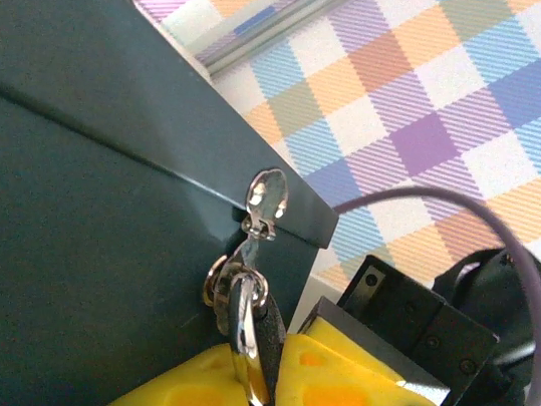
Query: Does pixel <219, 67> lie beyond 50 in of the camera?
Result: No
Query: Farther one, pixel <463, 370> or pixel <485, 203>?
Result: Pixel <485, 203>
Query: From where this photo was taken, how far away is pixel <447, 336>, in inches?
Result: 6 in
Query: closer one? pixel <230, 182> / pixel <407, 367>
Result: Pixel <230, 182>
